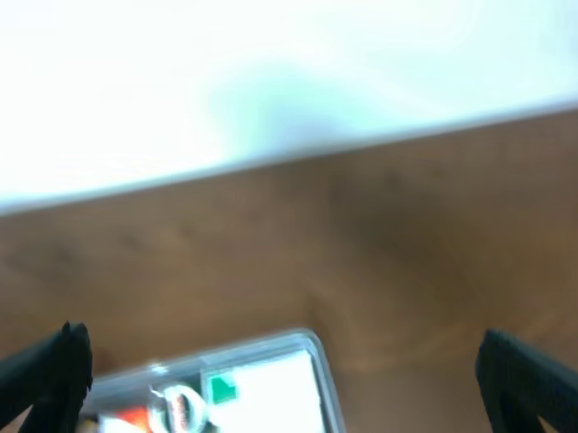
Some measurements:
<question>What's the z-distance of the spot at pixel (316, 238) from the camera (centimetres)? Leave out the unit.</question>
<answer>57.2</answer>
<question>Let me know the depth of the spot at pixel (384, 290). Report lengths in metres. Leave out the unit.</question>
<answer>0.524</answer>
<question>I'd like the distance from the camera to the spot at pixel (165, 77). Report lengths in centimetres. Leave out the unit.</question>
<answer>47.7</answer>
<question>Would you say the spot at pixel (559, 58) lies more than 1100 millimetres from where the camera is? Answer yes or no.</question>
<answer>No.</answer>
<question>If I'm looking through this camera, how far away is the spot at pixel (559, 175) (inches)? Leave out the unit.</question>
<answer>22.8</answer>
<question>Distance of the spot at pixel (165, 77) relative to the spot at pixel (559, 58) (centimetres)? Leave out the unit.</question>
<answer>53.9</answer>
